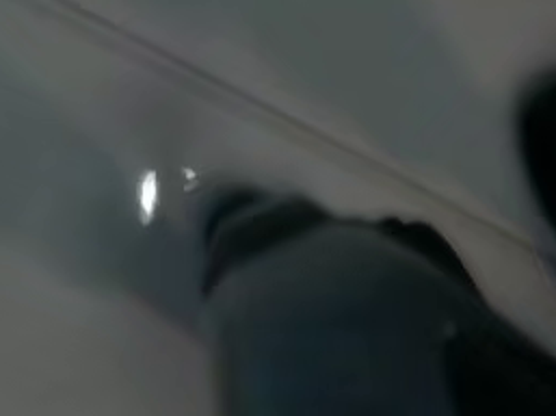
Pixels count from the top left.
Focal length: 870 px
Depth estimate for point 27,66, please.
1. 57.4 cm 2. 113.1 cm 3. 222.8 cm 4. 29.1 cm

1

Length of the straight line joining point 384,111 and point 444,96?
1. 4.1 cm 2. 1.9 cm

1

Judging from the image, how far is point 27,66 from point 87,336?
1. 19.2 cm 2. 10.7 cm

1

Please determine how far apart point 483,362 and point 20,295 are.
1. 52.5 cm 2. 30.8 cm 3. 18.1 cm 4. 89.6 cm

1

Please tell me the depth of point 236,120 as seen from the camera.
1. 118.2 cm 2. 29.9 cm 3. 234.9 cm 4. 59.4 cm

4

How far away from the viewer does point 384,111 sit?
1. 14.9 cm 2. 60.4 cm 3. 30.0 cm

2

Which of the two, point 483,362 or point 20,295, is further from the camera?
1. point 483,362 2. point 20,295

2

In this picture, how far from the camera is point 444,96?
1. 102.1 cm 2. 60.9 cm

2

